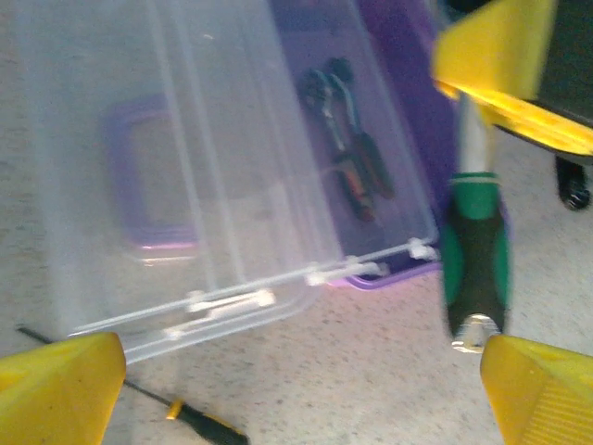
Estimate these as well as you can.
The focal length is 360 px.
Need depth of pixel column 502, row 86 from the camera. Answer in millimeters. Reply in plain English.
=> From the look of it, pixel column 502, row 86 is 112 millimetres from the camera.
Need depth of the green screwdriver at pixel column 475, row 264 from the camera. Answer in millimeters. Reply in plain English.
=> From the look of it, the green screwdriver at pixel column 475, row 264 is 128 millimetres from the camera.
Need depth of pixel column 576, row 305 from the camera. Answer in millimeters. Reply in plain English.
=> From the look of it, pixel column 576, row 305 is 375 millimetres from the camera.
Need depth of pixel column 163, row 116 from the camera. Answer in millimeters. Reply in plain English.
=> From the look of it, pixel column 163, row 116 is 307 millimetres from the camera.
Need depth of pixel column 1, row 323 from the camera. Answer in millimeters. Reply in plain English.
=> From the look of it, pixel column 1, row 323 is 242 millimetres from the camera.
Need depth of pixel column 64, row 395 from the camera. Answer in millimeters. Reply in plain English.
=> From the look of it, pixel column 64, row 395 is 72 millimetres from the camera.
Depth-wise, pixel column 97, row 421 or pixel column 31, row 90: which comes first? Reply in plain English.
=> Between pixel column 97, row 421 and pixel column 31, row 90, the one that comes first in depth is pixel column 97, row 421.
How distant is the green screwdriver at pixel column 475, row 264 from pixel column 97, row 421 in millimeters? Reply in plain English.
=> Measured in 3D, the distance from pixel column 97, row 421 to the green screwdriver at pixel column 475, row 264 is 123 millimetres.
